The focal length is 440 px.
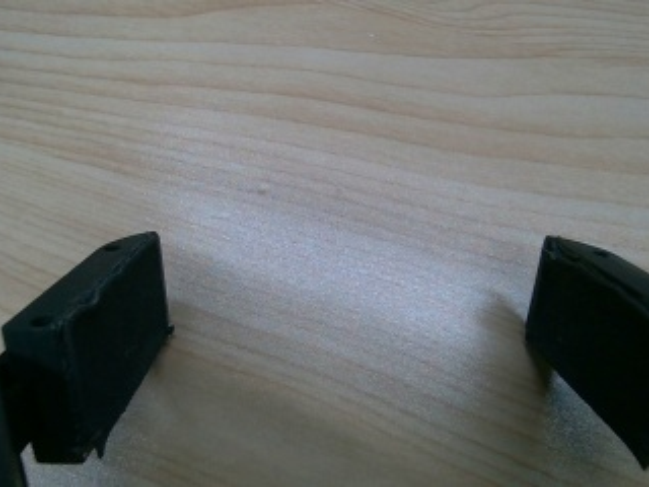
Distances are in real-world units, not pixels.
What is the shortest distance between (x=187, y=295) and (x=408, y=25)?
0.112 m

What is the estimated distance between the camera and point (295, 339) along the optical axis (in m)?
0.099

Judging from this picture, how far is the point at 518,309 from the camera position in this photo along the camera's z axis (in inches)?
4.09

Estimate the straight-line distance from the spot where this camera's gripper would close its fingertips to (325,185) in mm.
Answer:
23

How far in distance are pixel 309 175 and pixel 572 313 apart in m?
0.069

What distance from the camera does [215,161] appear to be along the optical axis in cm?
12.0

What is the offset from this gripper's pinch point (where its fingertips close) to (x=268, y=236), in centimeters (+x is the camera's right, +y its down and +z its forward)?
(-1.9, -0.8, -0.2)

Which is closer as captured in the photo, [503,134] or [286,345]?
[286,345]

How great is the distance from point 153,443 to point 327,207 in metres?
0.067

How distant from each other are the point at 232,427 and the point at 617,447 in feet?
0.259

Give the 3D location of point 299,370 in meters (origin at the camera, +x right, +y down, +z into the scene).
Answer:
(-0.006, 0.028, 0.096)

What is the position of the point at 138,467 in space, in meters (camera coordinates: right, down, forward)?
(-0.037, 0.045, 0.086)

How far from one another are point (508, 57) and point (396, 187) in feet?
0.206

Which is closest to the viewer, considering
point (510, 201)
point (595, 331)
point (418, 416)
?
point (595, 331)

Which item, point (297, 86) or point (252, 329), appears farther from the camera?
point (297, 86)

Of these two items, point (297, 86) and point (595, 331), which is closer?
point (595, 331)

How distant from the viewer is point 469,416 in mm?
93

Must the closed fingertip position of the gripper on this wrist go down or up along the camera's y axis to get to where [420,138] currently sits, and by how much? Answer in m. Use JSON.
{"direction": "up", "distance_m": 0.036}

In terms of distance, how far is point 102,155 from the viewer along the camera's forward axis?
0.120m

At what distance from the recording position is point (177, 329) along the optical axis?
0.099 m

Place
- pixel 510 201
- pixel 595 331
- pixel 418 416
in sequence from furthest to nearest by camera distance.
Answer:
pixel 510 201, pixel 418 416, pixel 595 331

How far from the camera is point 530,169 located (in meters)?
0.122

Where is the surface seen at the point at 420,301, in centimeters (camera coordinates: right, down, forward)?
(2.2, 1.4, 10.4)

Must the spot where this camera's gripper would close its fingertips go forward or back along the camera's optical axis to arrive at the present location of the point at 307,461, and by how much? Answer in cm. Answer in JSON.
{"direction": "back", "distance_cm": 2.4}

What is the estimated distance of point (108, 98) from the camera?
129 mm

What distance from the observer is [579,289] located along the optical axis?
0.248ft

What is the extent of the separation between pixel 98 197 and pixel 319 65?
7.6 cm
